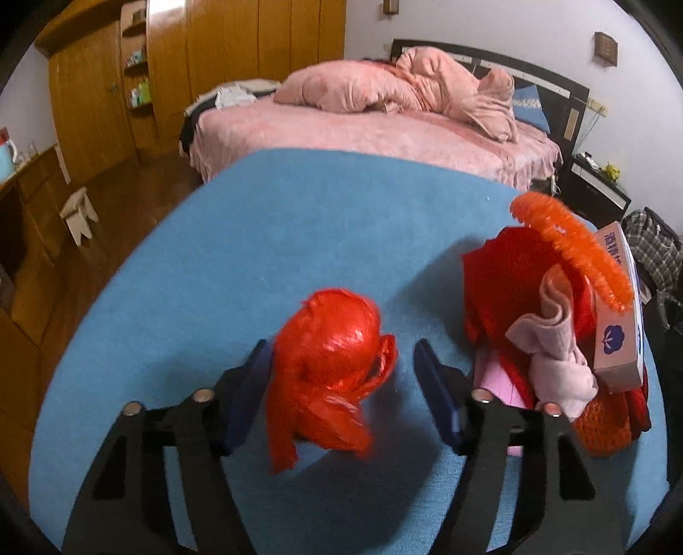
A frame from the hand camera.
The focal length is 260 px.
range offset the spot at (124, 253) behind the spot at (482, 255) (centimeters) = 88
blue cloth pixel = (256, 239)
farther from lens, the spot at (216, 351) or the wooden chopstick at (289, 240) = Can't see any wooden chopstick.
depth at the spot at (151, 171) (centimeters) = 171
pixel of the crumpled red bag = (329, 367)
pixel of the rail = Rail not found.
